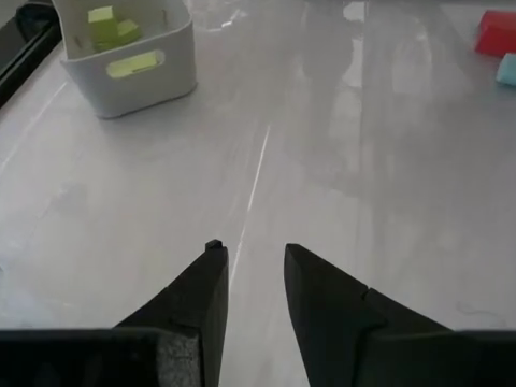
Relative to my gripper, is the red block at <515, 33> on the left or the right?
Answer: Right.
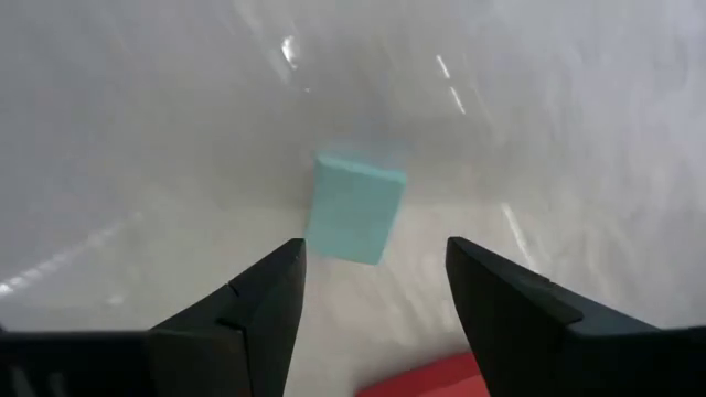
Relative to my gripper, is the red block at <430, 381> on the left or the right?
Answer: Right.
